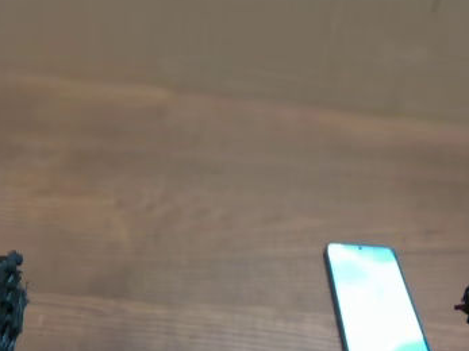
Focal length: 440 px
[request] To point directly at the phone at column 384, row 340, which way does the arm need to shift in the wrist camera view, upward or downward?
[reply] Down
[request] In order to align with the phone at column 384, row 340, should the arm translate left or right?
[reply] Right
[request] How far does the hand need to go straight ahead to be even with the phone at column 384, row 340 (cm)? Roughly is fine.
[reply] ~19 centimetres
